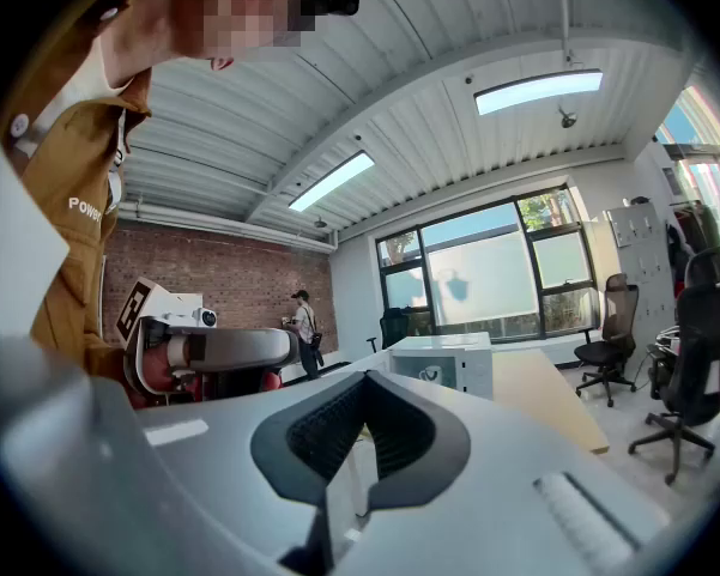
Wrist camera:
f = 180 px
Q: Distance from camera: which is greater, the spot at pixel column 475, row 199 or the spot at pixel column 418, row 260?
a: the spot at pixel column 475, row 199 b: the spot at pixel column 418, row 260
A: b
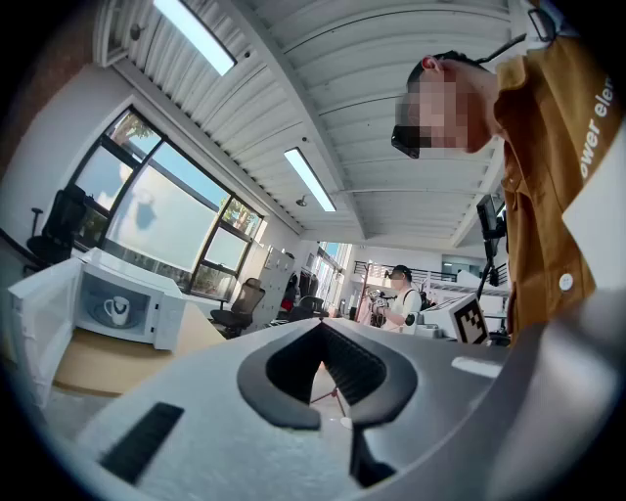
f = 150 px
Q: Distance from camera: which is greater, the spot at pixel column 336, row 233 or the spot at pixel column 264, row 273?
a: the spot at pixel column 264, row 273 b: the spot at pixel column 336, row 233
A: b
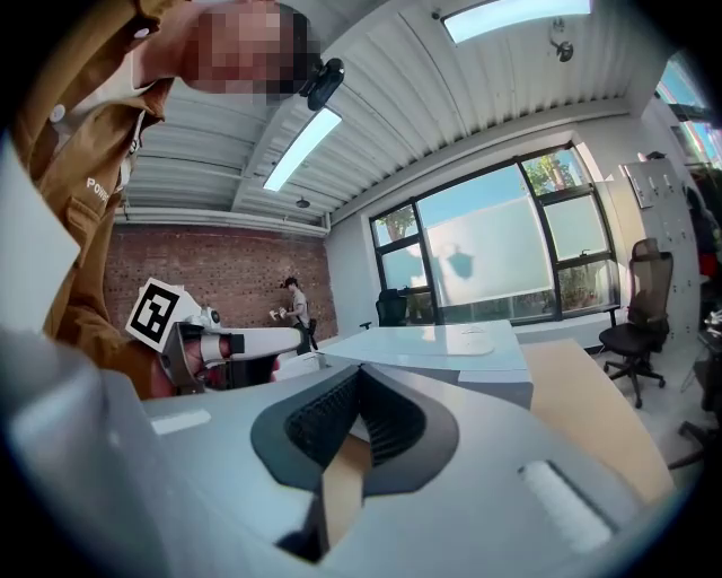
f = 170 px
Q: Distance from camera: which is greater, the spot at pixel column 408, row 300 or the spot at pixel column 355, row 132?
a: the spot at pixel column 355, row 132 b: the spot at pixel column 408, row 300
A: b
